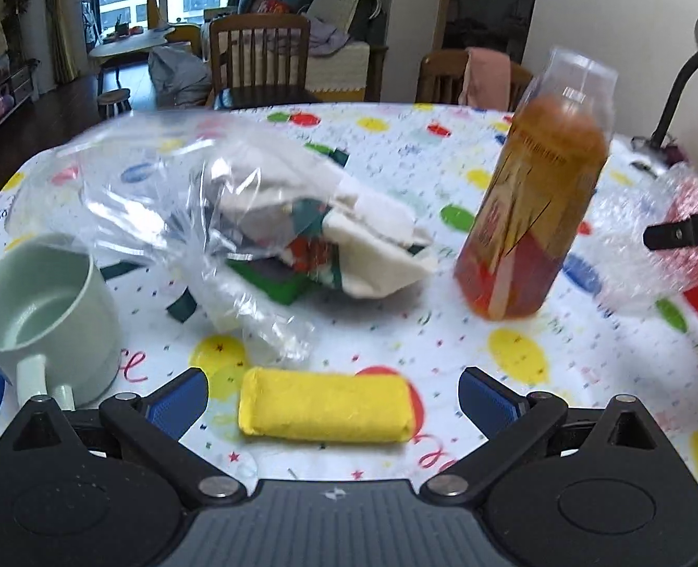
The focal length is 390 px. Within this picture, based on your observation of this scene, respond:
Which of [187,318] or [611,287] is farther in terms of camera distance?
[611,287]

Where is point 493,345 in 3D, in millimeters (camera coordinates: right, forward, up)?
(101, 258, -44)

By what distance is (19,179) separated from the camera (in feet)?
1.186

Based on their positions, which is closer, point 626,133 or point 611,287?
point 611,287

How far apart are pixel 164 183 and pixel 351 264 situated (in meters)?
0.120

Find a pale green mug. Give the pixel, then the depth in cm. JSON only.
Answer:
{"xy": [44, 317], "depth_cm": 20.1}

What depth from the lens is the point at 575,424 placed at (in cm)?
8.3

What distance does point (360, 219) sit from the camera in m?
0.243

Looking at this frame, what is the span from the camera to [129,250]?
0.629 ft

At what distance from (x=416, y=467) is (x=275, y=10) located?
3417 mm

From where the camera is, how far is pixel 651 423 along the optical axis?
69 millimetres

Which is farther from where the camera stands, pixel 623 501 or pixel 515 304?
pixel 515 304

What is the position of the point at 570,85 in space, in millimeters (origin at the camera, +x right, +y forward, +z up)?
(125, 171, 109)

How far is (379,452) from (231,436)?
0.080 m

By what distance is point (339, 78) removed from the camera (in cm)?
177.7

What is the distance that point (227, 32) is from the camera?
4.574 feet

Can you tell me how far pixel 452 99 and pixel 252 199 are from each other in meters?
1.091

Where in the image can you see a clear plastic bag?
(156, 202)

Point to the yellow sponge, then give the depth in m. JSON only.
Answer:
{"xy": [325, 413], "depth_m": 0.190}

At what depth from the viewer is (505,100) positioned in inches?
42.58

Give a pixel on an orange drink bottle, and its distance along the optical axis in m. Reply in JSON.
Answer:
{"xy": [531, 212], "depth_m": 0.216}
